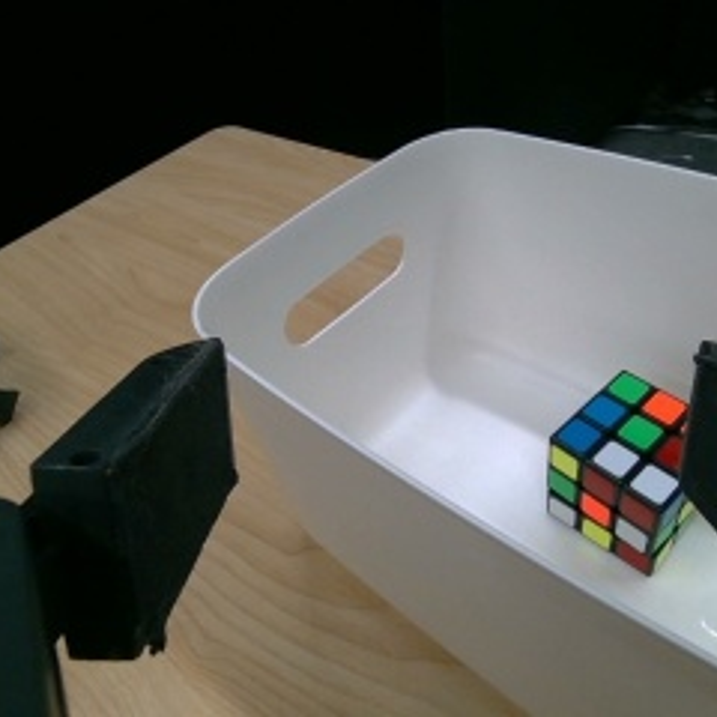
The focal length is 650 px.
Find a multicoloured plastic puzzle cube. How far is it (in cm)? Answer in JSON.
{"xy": [613, 491], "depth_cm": 27.1}
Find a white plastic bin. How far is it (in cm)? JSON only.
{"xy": [593, 258], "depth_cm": 32.2}
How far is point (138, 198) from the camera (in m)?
0.647
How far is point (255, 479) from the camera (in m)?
0.372
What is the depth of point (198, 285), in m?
0.523
